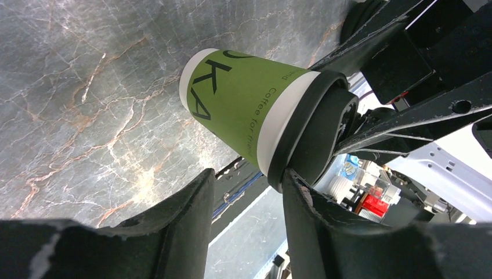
**Determine the left-right offset of the lidless green cup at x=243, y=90 from the fingertips. Answer in mm.**
left: 2 mm

**Determine the axial distance between the fingertips and the lidless green cup. Answer in mm.**
around 45 mm

